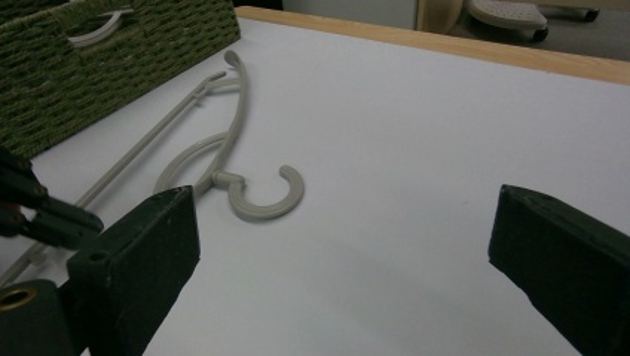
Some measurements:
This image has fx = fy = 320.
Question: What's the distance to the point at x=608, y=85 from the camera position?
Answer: 12.6in

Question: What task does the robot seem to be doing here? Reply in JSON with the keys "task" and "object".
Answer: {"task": "reaching to pick up an object from a table", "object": "plastic clothes hanger"}

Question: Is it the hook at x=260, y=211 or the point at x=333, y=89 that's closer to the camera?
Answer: The hook at x=260, y=211

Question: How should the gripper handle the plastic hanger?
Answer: Grip it gently by one of its thin bars so that it doesn't bend or snap.

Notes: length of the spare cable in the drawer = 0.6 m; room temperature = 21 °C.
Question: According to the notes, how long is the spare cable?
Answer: 0.6 m

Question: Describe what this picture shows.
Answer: A dark gripper is open above a white table where a grey plastic hanger lies near a green woven basket.

